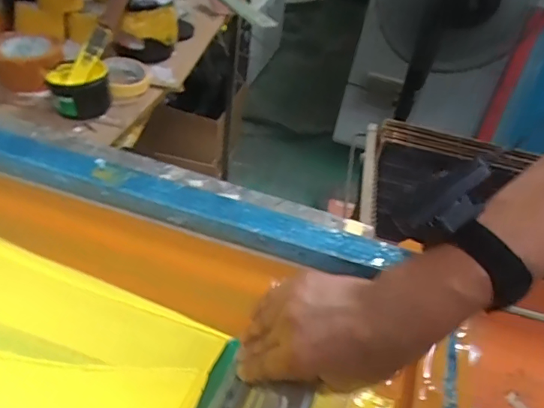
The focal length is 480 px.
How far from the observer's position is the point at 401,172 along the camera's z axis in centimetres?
96.9

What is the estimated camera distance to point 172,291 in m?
0.479

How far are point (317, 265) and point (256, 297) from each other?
7.8cm

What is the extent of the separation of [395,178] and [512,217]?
0.680 metres

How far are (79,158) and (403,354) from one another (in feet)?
1.427

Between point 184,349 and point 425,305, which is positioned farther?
point 184,349

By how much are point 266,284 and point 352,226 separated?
155mm

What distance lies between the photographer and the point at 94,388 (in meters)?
0.403

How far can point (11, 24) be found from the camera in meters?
0.866

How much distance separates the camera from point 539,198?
31.7 centimetres

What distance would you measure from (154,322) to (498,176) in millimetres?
720

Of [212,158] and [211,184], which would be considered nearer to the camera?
[211,184]

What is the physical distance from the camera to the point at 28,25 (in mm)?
872

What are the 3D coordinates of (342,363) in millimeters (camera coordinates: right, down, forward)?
(45, 102, 307)

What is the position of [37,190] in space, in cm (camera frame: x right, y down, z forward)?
(-27.2, -1.6, 55.6)

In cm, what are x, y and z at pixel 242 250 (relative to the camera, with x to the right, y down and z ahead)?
(-3.3, 5.3, 53.6)

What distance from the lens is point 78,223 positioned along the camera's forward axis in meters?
0.526

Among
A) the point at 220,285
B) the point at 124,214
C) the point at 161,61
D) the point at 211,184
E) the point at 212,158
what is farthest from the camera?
the point at 212,158

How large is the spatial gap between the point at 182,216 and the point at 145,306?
0.113m

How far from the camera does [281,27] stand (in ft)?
8.368

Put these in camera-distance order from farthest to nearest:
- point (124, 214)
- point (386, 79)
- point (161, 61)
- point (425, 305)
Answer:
point (386, 79) → point (161, 61) → point (124, 214) → point (425, 305)

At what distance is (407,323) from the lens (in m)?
0.313

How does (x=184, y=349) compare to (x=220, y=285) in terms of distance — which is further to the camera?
(x=220, y=285)
